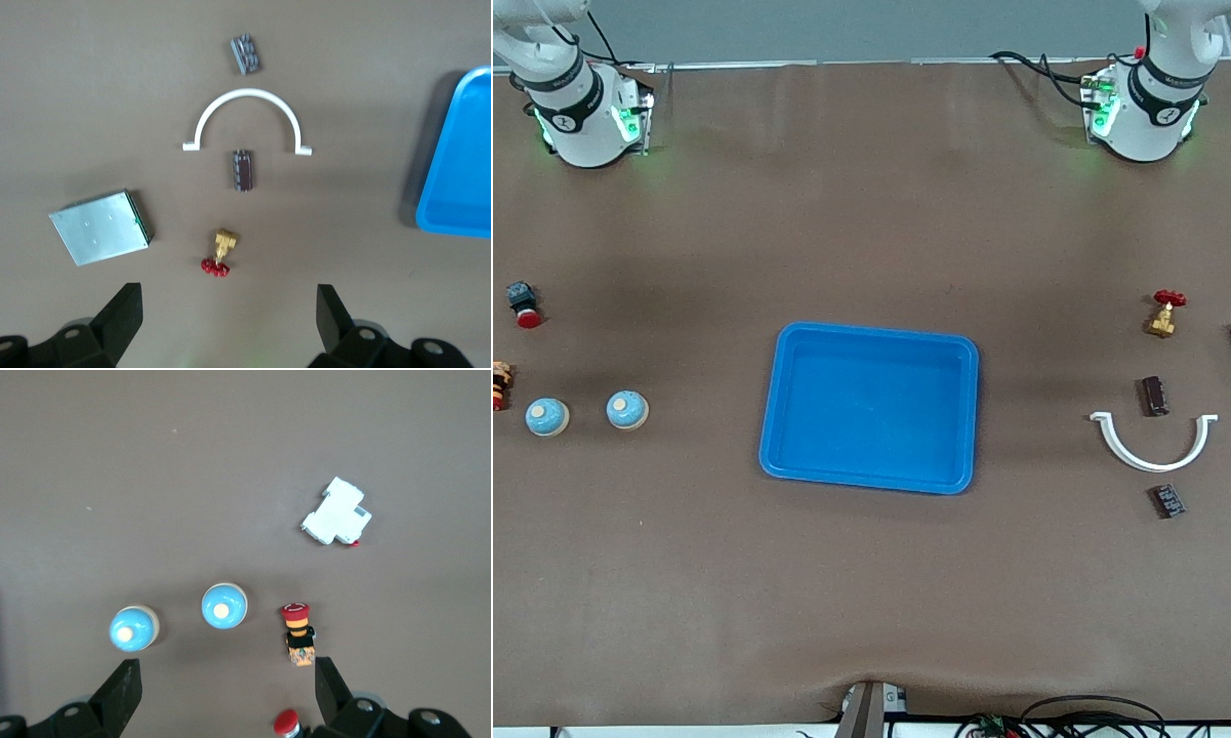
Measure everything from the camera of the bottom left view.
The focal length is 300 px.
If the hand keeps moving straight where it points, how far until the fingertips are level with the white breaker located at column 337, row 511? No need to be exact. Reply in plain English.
The remaining forward travel before the fingers are even with the white breaker located at column 337, row 511 is 22 cm.
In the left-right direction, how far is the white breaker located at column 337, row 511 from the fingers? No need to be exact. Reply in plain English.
In the left-right direction, the white breaker located at column 337, row 511 is displaced from the claw by 13 cm right.
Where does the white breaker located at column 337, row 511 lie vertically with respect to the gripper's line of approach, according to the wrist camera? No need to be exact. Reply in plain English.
The vertical component of the white breaker located at column 337, row 511's offset from the gripper axis, in the wrist image, is 9 cm up.
